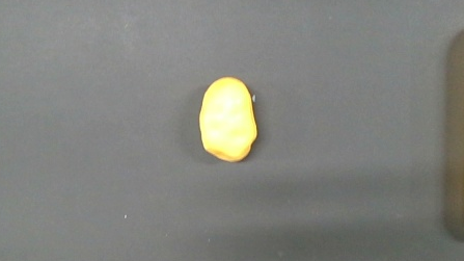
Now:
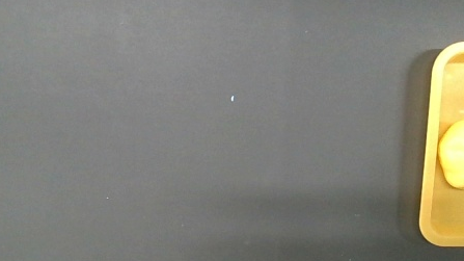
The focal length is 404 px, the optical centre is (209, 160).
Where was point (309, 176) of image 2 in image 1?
[344, 176]
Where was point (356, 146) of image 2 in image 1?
[394, 139]
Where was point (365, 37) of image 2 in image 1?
[397, 18]
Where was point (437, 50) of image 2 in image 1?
out of view
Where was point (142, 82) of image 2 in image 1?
[154, 88]
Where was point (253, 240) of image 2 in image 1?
[287, 251]
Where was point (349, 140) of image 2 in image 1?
[386, 134]
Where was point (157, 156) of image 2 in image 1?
[176, 167]
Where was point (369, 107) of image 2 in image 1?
[405, 96]
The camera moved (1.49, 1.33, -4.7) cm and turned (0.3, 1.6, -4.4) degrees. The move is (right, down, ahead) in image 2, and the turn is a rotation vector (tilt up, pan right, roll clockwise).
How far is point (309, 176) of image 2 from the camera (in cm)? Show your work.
In image 1: (344, 176)
Lens distortion: small
Without the rotation = (344, 176) rotated by (-0.3, -1.6, 4.4) degrees = (330, 188)
Parallax in x = 330 − 309 = 21 px
Pixels from centre = 330 − 209 = 121 px
Depth = (focal length × move right − pixels from centre × move ahead) / parallax = (404 × 1.49 − 121 × (-4.7)) / 21 = (601.96 − (-568.7)) / 21 = 1170.66 / 21 = 55.7 cm
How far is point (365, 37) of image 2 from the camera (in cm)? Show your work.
In image 1: (397, 18)
Lens distortion: small
Without the rotation = (397, 18) rotated by (-0.3, -1.6, 4.4) degrees = (393, 36)
Parallax in x = 393 − 365 = 28 px
Pixels from centre = 393 − 209 = 184 px
Depth = (focal length × move right − pixels from centre × move ahead) / parallax = (404 × 1.49 − 184 × (-4.7)) / 28 = (601.96 − (-864.8)) / 28 = 1466.76 / 28 = 52.4 cm
